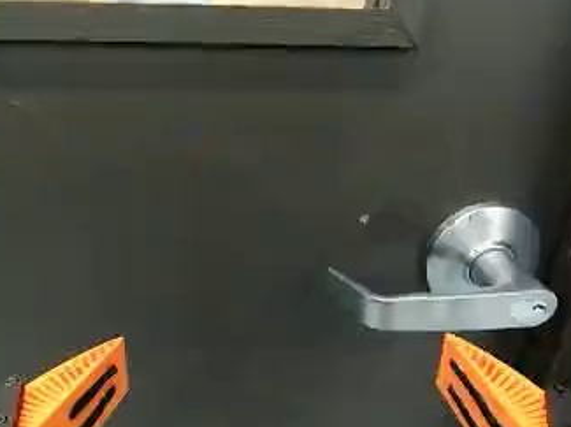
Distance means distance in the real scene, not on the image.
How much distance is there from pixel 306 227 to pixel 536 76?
179mm

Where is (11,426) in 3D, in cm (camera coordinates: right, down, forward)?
(-7.6, 5.8, 10.7)

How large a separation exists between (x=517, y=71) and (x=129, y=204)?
270 mm

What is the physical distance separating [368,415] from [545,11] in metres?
0.332

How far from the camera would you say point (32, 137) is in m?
0.263

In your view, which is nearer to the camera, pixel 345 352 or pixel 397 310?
pixel 397 310

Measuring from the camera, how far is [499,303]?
0.260 meters

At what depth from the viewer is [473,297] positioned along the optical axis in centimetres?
25.7

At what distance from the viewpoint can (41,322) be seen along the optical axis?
304 millimetres

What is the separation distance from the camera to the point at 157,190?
0.282 metres

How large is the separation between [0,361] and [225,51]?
28.7 cm

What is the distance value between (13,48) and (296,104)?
0.170m

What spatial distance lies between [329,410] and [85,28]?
1.113 ft

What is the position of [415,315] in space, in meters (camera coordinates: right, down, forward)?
(0.080, 0.064, 0.258)

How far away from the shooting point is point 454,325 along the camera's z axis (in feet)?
0.861

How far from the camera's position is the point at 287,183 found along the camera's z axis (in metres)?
0.291

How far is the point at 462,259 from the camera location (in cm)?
30.9

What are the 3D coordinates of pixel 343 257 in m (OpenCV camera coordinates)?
(0.042, 0.034, 0.314)

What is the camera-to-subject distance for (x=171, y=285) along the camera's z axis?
1.003 feet
